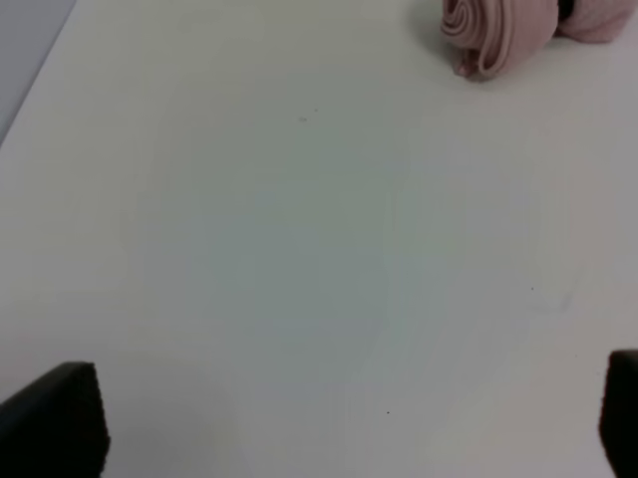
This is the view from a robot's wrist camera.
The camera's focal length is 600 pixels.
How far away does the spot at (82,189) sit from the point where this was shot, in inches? 17.5 inches or so.
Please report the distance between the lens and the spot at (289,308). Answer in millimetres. Estimated at 387 millimetres.
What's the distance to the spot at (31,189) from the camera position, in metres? 0.443 metres.
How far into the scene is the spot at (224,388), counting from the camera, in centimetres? Depth: 35.6 centimetres.
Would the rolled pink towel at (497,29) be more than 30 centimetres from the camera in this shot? yes
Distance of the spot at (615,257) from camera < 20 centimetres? no
